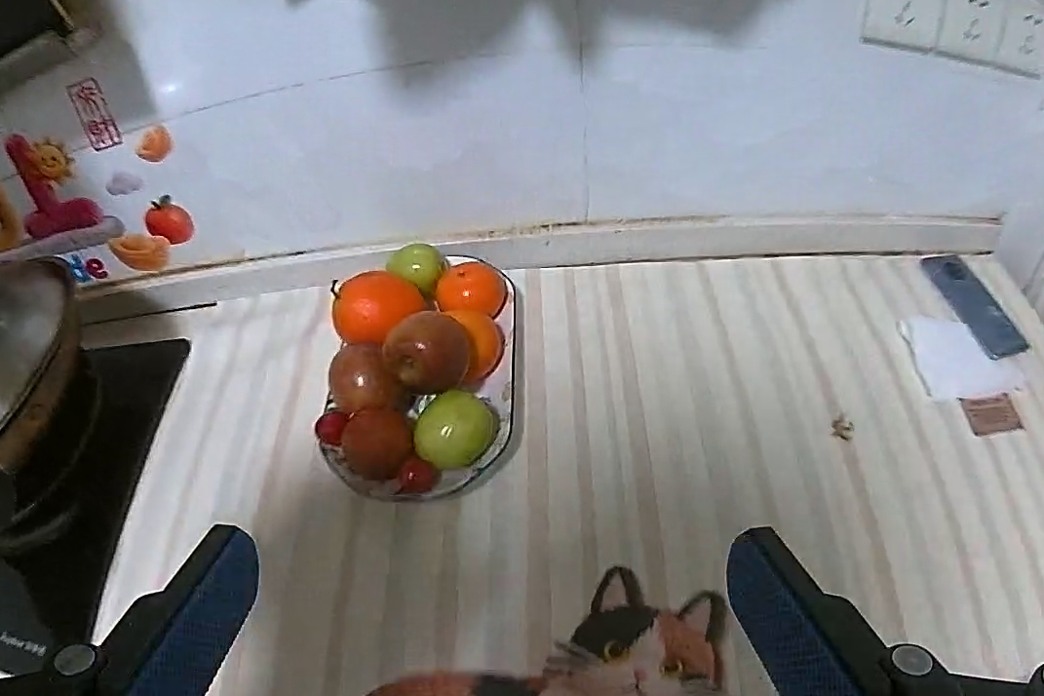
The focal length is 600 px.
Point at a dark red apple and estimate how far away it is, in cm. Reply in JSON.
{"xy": [426, 349], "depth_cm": 43.7}
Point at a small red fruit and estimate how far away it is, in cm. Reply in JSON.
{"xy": [328, 429], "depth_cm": 46.1}
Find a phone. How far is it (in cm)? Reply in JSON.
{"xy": [951, 275], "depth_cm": 53.9}
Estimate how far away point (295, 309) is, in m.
0.62
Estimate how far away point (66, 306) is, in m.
0.44
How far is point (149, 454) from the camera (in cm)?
51.6
